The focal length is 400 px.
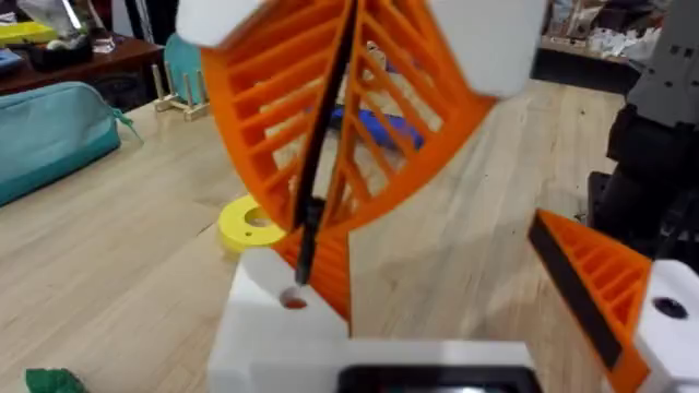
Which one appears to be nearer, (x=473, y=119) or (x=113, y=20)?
(x=473, y=119)

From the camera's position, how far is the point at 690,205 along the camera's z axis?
0.364 m

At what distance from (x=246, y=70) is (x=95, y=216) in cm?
39.4

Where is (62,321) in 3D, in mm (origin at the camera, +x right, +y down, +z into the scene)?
(-235, 100, 330)

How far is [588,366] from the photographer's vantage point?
316mm

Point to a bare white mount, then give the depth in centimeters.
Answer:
(273, 326), 10.6 centimeters

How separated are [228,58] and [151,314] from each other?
0.919 feet

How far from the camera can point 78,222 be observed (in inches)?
16.99

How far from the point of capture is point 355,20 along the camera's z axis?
5.10 inches

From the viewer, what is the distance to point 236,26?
12.9cm

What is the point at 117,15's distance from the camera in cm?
292.2

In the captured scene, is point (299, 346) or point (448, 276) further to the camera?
point (448, 276)

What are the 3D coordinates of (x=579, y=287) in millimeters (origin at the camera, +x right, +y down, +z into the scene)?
(98, 37, 167)

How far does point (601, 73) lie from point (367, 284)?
1.478 meters

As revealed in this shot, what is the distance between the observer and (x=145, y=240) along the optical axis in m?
0.413

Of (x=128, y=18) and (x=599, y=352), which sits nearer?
(x=599, y=352)

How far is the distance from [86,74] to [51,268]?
0.978 metres

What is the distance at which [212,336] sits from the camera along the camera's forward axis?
32.4 cm
